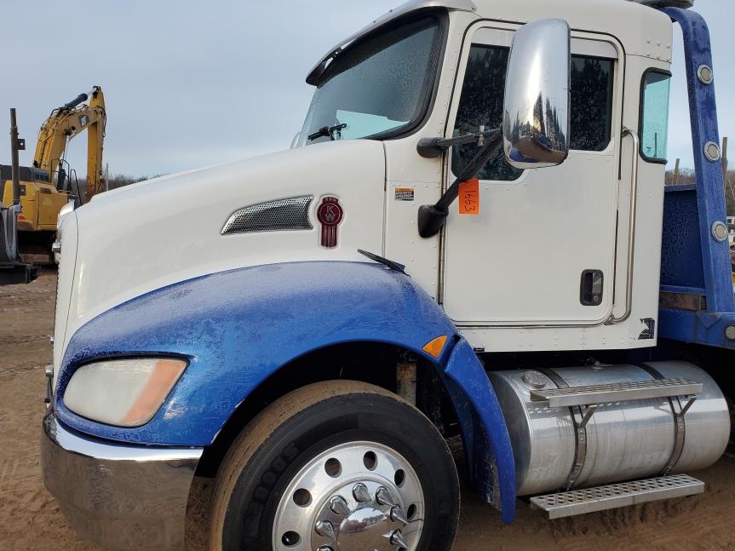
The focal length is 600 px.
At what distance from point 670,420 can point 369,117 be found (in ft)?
7.12

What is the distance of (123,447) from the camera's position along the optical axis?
2.07 m

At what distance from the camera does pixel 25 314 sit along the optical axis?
1086 centimetres

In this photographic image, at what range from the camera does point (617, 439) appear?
2.91 meters

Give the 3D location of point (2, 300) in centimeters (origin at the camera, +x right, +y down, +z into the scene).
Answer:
(-762, 51, 1252)

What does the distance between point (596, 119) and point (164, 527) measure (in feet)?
8.76

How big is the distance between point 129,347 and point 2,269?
18.6 feet

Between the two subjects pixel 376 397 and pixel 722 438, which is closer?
pixel 376 397

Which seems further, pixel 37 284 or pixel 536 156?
pixel 37 284

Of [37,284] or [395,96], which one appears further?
[37,284]

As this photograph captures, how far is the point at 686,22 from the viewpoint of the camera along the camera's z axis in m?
3.19

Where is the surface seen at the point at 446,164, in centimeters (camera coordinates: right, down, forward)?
(37, -51, 277)

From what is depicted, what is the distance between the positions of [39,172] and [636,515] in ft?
54.0

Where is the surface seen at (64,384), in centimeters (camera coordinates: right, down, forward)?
(-112, 40, 222)

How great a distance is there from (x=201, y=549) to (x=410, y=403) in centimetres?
139

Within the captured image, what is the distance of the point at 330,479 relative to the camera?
2.25 metres

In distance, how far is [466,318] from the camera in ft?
9.35

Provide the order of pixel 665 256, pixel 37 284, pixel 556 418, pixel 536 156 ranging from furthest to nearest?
pixel 37 284, pixel 665 256, pixel 556 418, pixel 536 156

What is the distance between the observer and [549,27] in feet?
6.95

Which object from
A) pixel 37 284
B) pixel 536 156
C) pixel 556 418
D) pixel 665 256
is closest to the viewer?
pixel 536 156

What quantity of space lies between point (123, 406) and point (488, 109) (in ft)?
6.79

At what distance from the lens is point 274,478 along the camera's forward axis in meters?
2.18

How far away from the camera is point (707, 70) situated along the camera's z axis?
321 cm
